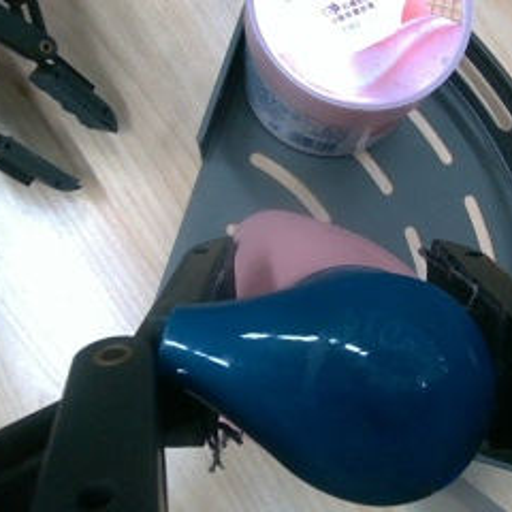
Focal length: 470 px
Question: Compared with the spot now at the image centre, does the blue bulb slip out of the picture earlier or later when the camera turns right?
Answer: later

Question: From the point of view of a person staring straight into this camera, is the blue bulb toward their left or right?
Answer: left

